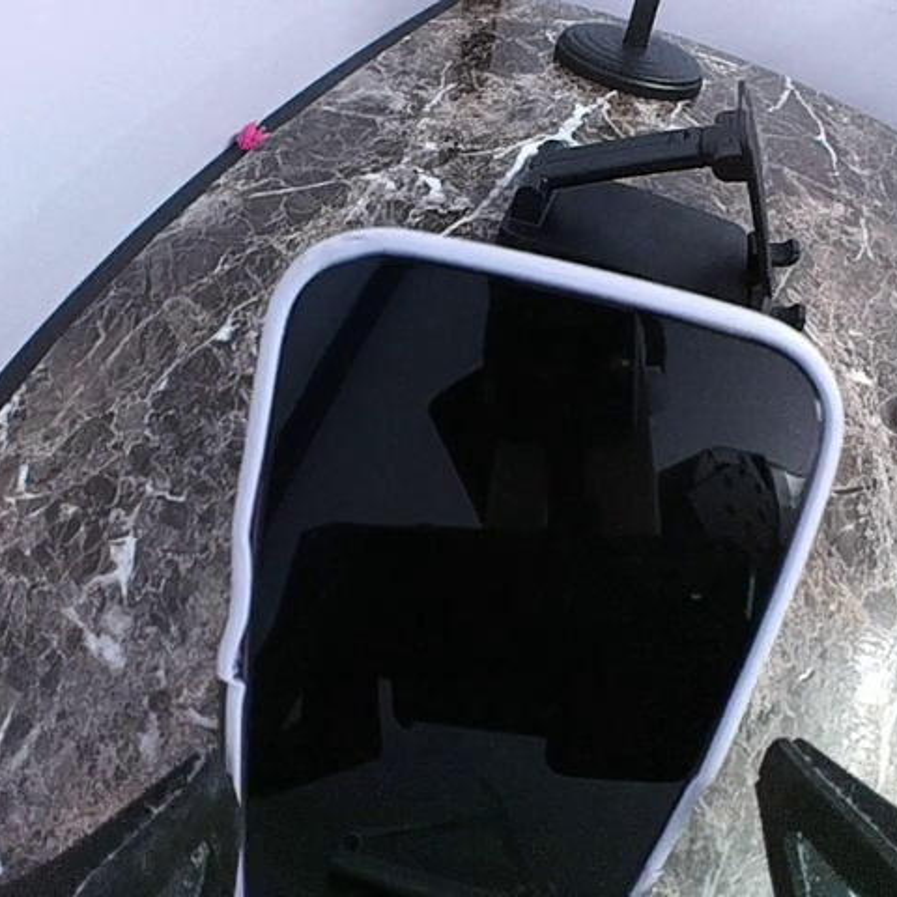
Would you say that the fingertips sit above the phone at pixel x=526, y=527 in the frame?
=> No.
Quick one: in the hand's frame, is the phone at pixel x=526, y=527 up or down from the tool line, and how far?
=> It's 2 in up in the gripper's frame.
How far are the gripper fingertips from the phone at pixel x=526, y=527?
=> The gap is 2 in.
